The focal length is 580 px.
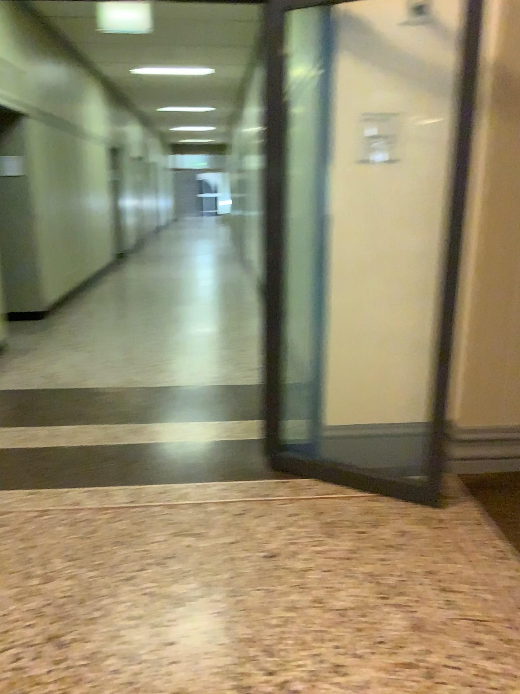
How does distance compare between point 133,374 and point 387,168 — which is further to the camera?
point 133,374

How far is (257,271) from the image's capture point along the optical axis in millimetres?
2916

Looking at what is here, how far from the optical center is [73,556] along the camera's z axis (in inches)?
92.9

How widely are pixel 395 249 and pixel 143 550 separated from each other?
6.10 feet

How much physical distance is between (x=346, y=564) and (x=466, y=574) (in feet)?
1.51

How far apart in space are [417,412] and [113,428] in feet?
6.04

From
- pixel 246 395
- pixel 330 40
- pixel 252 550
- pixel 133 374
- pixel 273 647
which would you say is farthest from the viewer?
pixel 133 374

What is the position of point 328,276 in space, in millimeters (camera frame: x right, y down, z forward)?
(350, -320, 2934)

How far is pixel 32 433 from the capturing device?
138 inches

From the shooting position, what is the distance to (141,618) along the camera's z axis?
2021 mm

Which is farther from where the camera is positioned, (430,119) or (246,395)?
(246,395)

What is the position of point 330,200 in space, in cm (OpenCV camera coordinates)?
(35, -68, 284)

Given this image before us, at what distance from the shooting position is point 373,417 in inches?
124

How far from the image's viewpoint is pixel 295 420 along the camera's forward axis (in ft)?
10.2

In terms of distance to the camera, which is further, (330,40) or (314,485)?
(314,485)

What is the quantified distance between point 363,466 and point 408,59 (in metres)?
2.06

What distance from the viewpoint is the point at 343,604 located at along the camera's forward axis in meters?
2.09

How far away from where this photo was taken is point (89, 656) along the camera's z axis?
6.08ft

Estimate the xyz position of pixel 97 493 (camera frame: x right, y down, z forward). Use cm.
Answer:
(-80, 76, 284)

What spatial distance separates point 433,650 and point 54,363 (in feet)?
12.9

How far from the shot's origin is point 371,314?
9.89 ft

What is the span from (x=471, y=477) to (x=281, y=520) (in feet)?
3.66

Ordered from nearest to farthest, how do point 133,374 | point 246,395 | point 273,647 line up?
1. point 273,647
2. point 246,395
3. point 133,374
